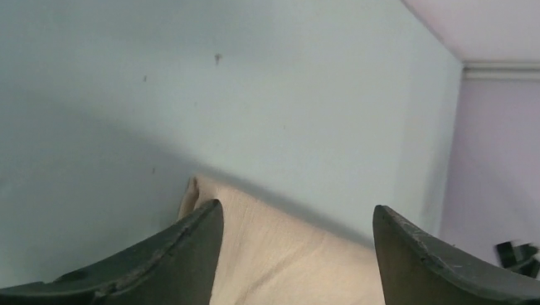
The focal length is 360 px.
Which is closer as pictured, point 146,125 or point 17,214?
point 17,214

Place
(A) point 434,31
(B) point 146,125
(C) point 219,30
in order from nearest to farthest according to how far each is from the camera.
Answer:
1. (B) point 146,125
2. (C) point 219,30
3. (A) point 434,31

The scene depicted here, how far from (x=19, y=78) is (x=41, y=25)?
1.5 centimetres

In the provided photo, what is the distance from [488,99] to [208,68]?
2.190ft

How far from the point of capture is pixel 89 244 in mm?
113

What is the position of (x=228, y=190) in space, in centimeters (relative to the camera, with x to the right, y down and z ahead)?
(-1.8, 1.7, 16.0)

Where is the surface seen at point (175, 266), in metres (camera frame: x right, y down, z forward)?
(-0.025, 0.031, 0.096)

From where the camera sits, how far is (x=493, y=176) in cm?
64.2

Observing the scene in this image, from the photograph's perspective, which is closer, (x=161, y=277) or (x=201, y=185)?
(x=161, y=277)

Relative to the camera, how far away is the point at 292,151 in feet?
0.648

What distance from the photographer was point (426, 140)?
1.490 feet

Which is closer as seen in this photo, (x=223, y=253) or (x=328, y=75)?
(x=223, y=253)

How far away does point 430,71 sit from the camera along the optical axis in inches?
16.72

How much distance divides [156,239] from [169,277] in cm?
1.6

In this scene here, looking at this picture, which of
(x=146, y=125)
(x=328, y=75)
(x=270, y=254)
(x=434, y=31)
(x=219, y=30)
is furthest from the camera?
(x=434, y=31)

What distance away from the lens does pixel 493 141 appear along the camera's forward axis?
639 mm

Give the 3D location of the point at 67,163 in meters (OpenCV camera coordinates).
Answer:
(-0.057, 0.003, 0.105)

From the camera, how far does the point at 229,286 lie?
169mm

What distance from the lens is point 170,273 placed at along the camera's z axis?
0.093 meters

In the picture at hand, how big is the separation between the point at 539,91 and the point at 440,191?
0.253 m

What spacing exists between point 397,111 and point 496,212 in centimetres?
46.0

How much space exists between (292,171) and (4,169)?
0.436ft

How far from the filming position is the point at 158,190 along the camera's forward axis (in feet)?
0.429
